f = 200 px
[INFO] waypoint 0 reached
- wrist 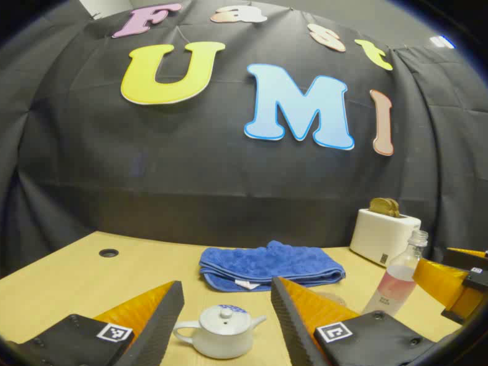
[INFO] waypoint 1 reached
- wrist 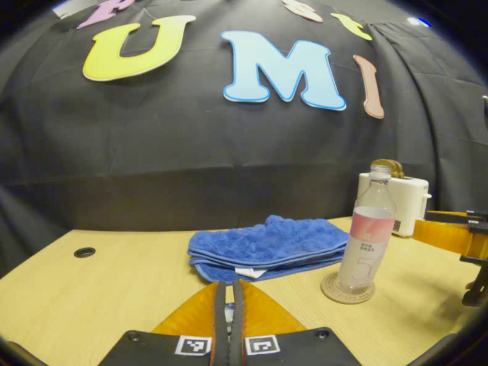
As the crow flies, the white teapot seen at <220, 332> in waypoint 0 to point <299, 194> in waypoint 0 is 50.1cm.
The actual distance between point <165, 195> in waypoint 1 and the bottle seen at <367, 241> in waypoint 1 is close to 45.1cm.
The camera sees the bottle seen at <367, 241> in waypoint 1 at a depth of 21.5cm.
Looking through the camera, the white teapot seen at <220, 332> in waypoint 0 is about 15.0cm away.
